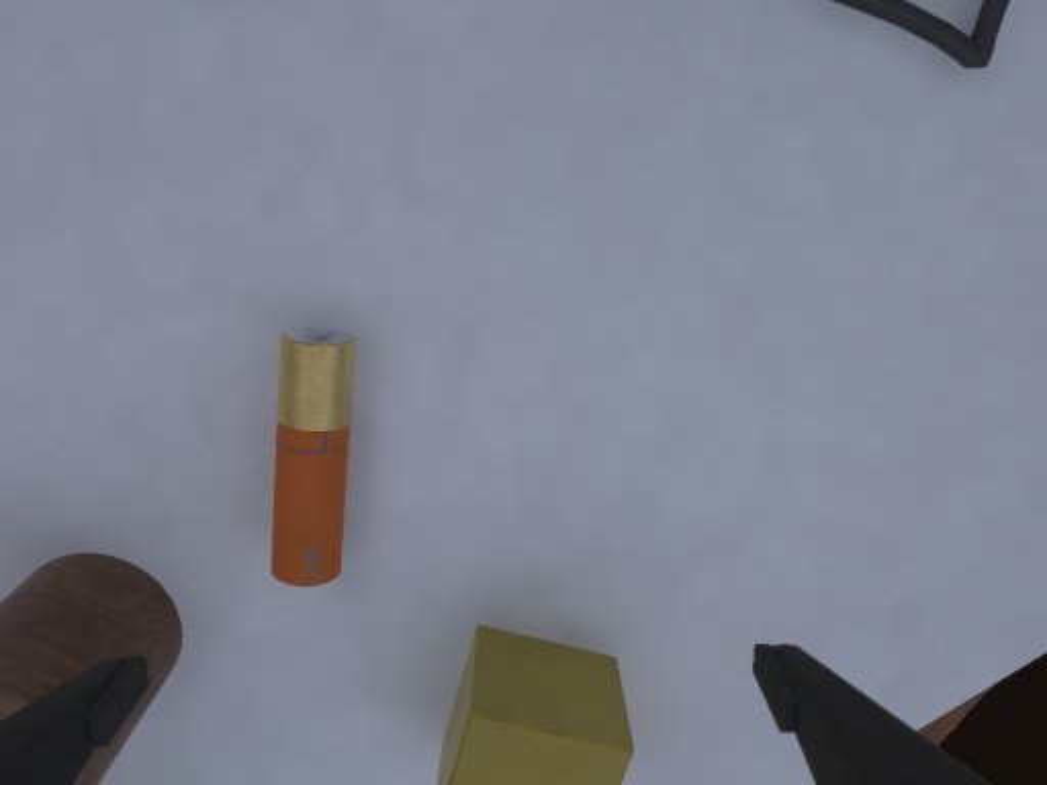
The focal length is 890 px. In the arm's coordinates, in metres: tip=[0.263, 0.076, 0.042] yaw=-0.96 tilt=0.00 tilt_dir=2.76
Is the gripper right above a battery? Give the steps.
Battery: at (311, 454)
Where the gripper would land: (481, 418)
Offset right in the image ≈ -0.042 m
Offset up in the image ≈ -0.004 m
Image right, in the arm's axes = (cos(yaw), sin(yaw)) = (cos(-0.96), sin(-0.96)) = (0.574, -0.819)
Image up, in the arm's axes = (-sin(yaw), cos(yaw)) = (0.819, 0.574)
Move = offset right * image right + offset up * image up = -0.042 * (0.574, -0.819) + (-0.004) * (0.819, 0.574) = (-0.027, 0.032) m
New position = tip + move = (0.263, 0.076) + (-0.027, 0.032) = (0.236, 0.108) m
Length of the move = sqrt((-0.027)^2 + 0.032^2) = 0.042 m
Lined up (within 0.02 m)? 0.042 >= 0.02, so no
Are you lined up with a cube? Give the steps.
Cube: at (536, 716)
Where the gripper would land: (481, 418)
Offset right in the image ≈ 0.012 m
Offset up in the image ≈ -0.066 m
Image right, in the arm's axes = (cos(yaw), sin(yaw)) = (cos(-0.96), sin(-0.96)) = (0.574, -0.819)
Image up, in the arm's axes = (-sin(yaw), cos(yaw)) = (0.819, 0.574)
Move = offset right * image right + offset up * image up = 0.012 * (0.574, -0.819) + (-0.066) * (0.819, 0.574) = (-0.047, -0.048) m
New position = tip + move = (0.263, 0.076) + (-0.047, -0.048) = (0.216, 0.028) m
Length of the move = sqrt((-0.047)^2 + (-0.048)^2) = 0.067 m
Lined up (within 0.02 m)? 0.067 >= 0.02, so no
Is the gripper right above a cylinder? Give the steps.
Cylinder: at (82, 630)
Where the gripper would land: (481, 418)
Offset right in the image ≈ -0.097 m
Offset up in the image ≈ -0.042 m
Image right, in the arm's axes = (cos(yaw), sin(yaw)) = (cos(-0.96), sin(-0.96)) = (0.574, -0.819)
Image up, in the arm's axes = (-sin(yaw), cos(yaw)) = (0.819, 0.574)
Move = offset right * image right + offset up * image up = -0.097 * (0.574, -0.819) + (-0.042) * (0.819, 0.574) = (-0.090, 0.055) m
New position = tip + move = (0.263, 0.076) + (-0.090, 0.055) = (0.173, 0.131) m
Length of the move = sqrt((-0.090)^2 + 0.055^2) = 0.105 m
Lined up (within 0.02 m)? 0.105 >= 0.02, so no
